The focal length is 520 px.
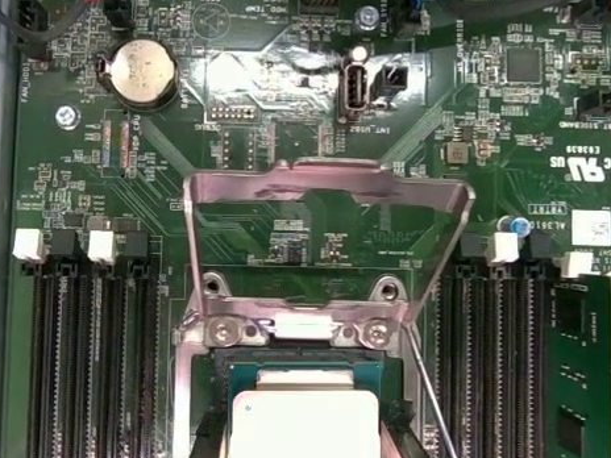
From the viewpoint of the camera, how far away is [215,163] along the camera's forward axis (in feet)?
0.538

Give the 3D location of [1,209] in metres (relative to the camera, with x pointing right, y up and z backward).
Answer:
(-0.093, 0.006, -0.153)

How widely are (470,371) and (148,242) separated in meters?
0.106

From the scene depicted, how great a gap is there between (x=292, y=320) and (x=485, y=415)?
0.068 metres

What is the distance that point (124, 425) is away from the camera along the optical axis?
157 mm

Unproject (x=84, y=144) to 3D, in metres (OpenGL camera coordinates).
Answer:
(-0.070, 0.027, -0.160)

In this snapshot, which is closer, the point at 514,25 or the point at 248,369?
the point at 248,369

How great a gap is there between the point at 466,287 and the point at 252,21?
109 mm

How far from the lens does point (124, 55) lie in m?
0.157

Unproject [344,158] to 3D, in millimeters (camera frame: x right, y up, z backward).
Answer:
(12, 23, -170)

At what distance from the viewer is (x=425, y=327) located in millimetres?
167

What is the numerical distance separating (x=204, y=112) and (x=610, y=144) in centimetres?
13.3

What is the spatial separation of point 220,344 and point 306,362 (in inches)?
1.03

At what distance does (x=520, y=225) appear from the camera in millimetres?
165

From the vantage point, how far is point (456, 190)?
17.0 cm

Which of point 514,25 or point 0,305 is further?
point 514,25

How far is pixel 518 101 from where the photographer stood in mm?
174

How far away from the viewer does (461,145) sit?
17.0cm

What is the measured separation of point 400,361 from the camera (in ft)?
0.544

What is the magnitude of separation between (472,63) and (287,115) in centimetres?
6.3
